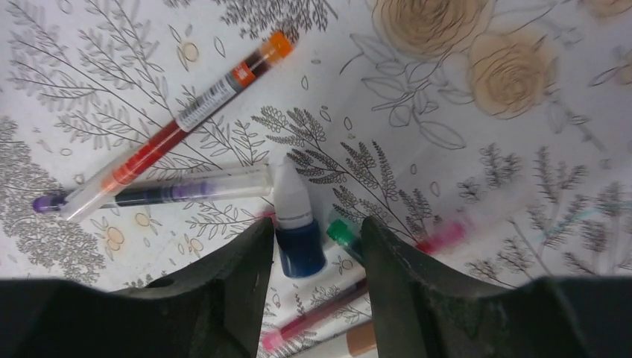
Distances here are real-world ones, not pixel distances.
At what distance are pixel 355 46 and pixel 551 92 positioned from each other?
0.249 feet

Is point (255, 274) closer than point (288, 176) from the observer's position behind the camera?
Yes

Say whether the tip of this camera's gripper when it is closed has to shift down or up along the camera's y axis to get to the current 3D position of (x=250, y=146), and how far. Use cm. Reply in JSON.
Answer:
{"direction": "up", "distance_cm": 3.5}

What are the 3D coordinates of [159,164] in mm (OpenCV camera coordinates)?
(-81, -9, 164)

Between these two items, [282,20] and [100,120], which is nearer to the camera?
[282,20]

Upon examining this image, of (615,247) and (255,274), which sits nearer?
(255,274)

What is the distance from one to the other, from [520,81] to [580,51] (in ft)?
0.07

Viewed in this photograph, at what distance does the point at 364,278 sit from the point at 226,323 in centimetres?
10.2

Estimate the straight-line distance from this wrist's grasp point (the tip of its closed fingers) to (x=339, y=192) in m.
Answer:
0.02

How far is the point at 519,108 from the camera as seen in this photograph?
12.4cm

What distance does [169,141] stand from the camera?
143mm

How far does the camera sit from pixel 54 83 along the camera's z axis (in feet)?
0.52

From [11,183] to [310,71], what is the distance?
0.19 metres

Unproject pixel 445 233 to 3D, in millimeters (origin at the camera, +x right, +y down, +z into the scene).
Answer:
(58, 23, 147)

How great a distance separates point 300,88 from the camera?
13.7 centimetres

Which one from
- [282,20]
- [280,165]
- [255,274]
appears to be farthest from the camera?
[280,165]

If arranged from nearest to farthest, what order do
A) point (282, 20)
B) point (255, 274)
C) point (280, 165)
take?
point (255, 274) < point (282, 20) < point (280, 165)

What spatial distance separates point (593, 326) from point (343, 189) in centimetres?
12.0

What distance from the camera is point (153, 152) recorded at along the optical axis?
14.6 centimetres

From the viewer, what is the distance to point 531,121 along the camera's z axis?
0.12 m

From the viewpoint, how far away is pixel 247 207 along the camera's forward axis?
0.531ft

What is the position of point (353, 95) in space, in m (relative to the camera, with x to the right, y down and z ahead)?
(0.014, -0.036, 0.134)

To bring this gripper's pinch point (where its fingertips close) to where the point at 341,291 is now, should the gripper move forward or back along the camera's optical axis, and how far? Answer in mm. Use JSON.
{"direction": "forward", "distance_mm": 21}

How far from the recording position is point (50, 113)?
0.17 meters

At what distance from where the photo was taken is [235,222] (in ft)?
0.55

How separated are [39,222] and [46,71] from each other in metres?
0.10

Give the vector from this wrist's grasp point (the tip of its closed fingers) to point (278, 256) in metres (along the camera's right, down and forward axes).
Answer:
(-0.021, 0.021, 0.021)
